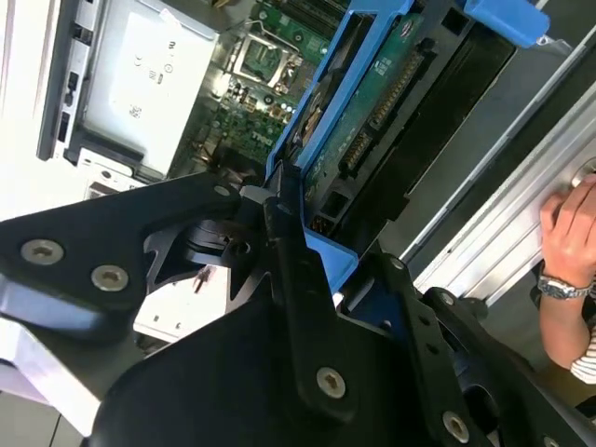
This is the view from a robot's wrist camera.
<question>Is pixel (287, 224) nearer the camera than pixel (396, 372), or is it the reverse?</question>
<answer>pixel (396, 372)</answer>
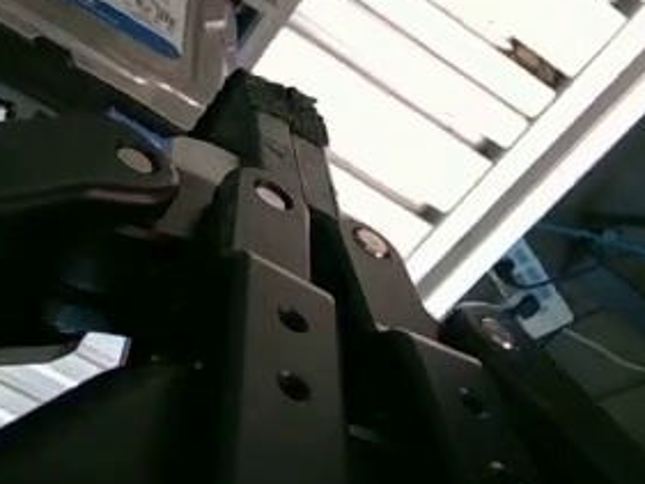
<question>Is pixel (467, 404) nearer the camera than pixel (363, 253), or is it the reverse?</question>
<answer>pixel (467, 404)</answer>
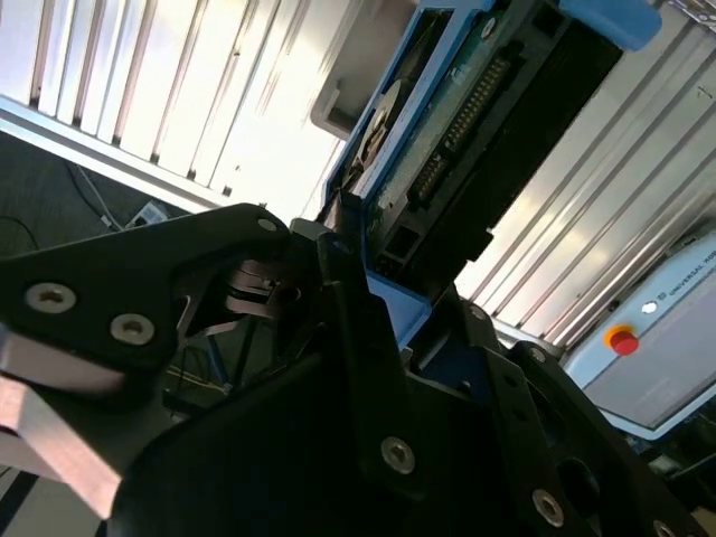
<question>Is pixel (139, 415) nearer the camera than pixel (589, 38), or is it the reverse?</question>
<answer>pixel (139, 415)</answer>
